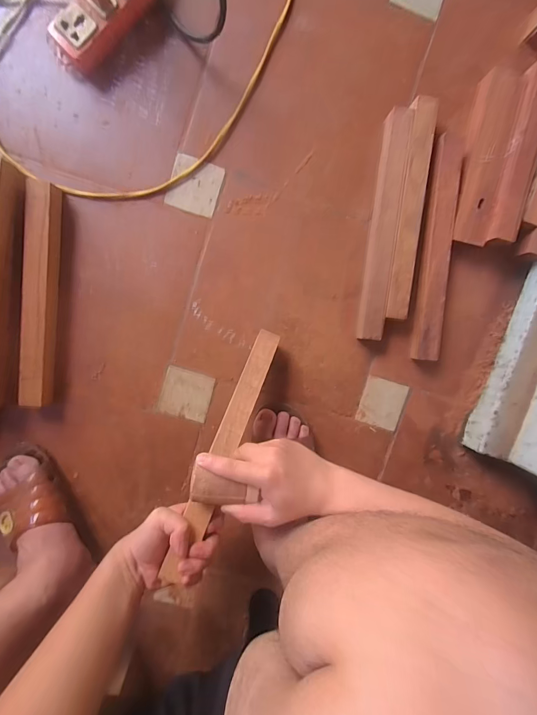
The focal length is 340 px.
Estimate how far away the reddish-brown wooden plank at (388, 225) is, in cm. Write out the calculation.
Opposite edges: (401, 108), (368, 340)
True size ≈ 35.6 cm
Size in pixels = √((401 - 368)² + (340 - 108)²) = 234 px
Depth = focal length × true size / size in pixels = 340 × 35.6 / 234 = 51.7 cm
